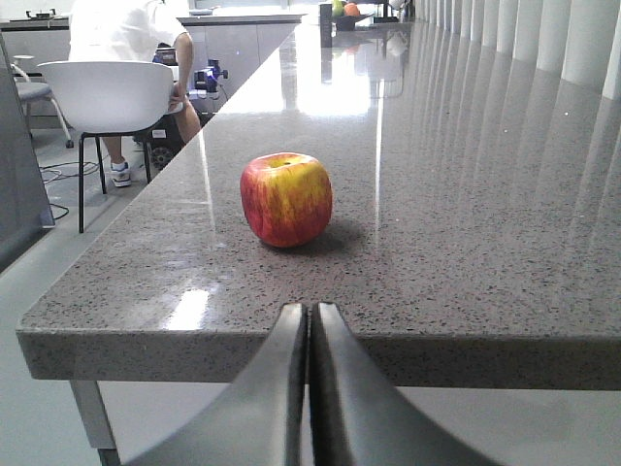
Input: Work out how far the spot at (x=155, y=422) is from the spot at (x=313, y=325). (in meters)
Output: Estimated: 0.250 m.
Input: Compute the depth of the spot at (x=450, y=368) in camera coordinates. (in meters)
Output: 0.279 m.
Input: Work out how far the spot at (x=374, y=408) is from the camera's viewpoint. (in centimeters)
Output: The camera is 7.4 cm from the spot at (x=374, y=408).
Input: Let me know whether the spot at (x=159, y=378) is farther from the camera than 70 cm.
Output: No
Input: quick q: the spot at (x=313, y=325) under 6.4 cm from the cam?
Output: No
